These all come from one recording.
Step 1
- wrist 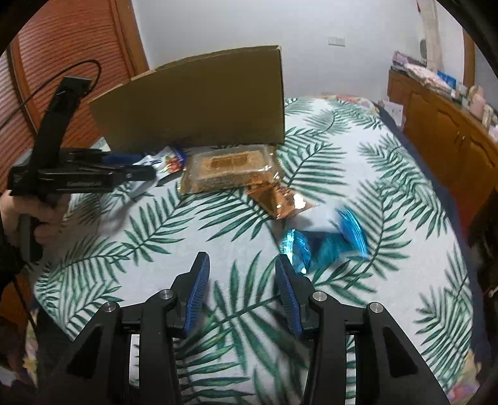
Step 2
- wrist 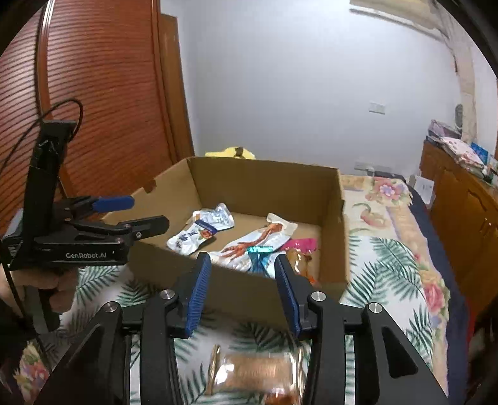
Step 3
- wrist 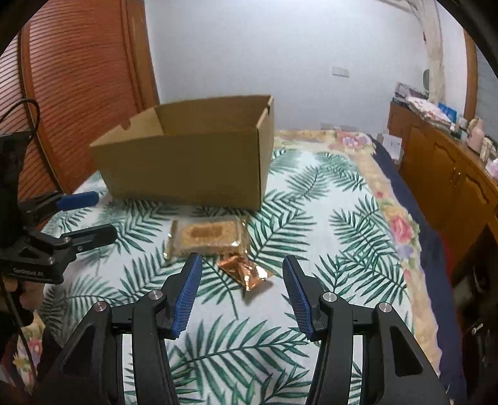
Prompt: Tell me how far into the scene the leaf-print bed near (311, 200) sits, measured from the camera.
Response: Looks like 29.9 cm.

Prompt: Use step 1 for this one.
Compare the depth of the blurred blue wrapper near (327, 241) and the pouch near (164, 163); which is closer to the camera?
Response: That would be the blurred blue wrapper.

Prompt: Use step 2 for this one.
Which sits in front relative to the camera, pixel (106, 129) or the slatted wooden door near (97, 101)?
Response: Pretty sure it's the slatted wooden door near (97, 101).

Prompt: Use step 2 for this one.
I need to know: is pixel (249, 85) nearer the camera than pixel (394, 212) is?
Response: No.

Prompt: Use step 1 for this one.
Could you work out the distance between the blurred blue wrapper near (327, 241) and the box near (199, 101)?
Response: The distance is about 20.7 cm.

